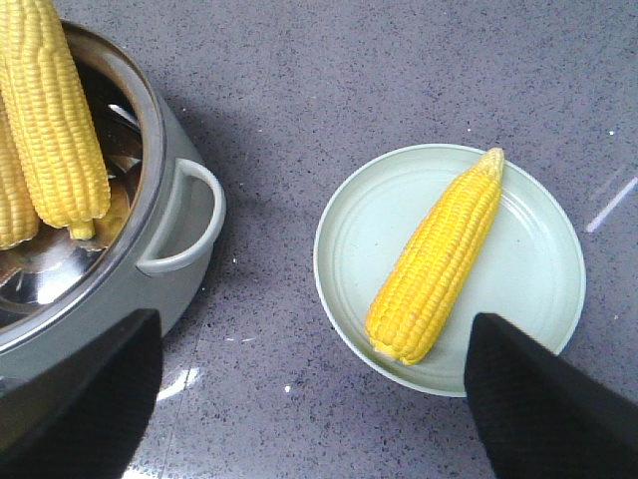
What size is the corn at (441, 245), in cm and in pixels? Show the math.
Physical span ≈ 18.1 cm
Edge pixels: (387, 355), (490, 149)
Apparent span = √((490 - 387)² + (355 - 149)²) = 230 px
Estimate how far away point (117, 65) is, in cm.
33.0
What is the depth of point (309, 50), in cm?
50.5
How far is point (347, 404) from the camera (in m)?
0.365
